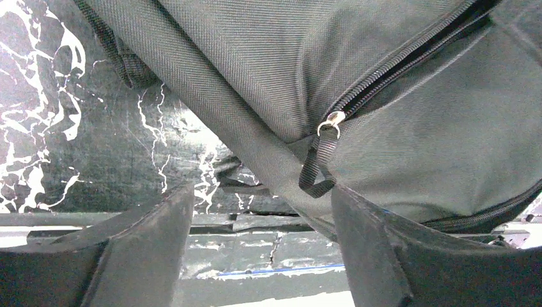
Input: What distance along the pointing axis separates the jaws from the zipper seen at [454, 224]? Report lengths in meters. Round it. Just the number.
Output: 0.04
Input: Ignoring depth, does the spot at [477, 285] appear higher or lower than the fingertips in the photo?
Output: lower
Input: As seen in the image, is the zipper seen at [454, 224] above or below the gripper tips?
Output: below
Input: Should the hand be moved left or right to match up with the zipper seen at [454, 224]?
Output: right
